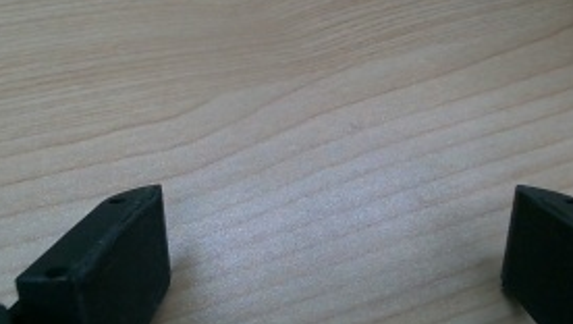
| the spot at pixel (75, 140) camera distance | 12 centimeters |
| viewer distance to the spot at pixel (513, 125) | 13 centimeters |
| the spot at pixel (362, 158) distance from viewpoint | 12 centimeters |
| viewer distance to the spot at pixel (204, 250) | 11 centimeters |
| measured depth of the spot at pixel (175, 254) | 11 centimeters |
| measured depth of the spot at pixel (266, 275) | 11 centimeters |
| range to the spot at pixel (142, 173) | 12 centimeters |
